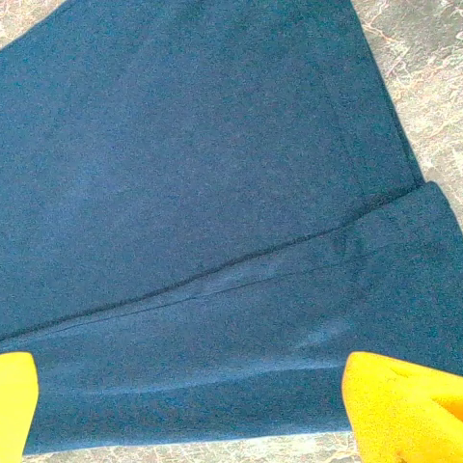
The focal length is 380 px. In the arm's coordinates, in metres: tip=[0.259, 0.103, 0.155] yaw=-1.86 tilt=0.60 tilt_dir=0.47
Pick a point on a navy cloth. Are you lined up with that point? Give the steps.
Navy cloth: at (170, 200)
Going straight down, the gripper lands at: (289, 281)
Offset right in the picture ~ -0.077 m
Offset up in the picture ~ 0.048 m
Picture right, in the arm's axes = (cos(yaw), sin(yaw)) = (cos(-1.86), sin(-1.86)) = (-0.285, -0.958)
Picture up, in the arm's axes = (-sin(yaw), cos(yaw)) = (0.958, -0.285)
Move = offset right * picture right + offset up * picture up = -0.077 * (-0.285, -0.958) + 0.048 * (0.958, -0.285) = (0.068, 0.060) m
Goal = tip + move = (0.259, 0.103) + (0.068, 0.060) = (0.327, 0.163) m
Length of the move = sqrt(0.068**2 + 0.060**2) = 0.091 m
Lined up (within 0.02 m)? 0.091 >= 0.02, so no
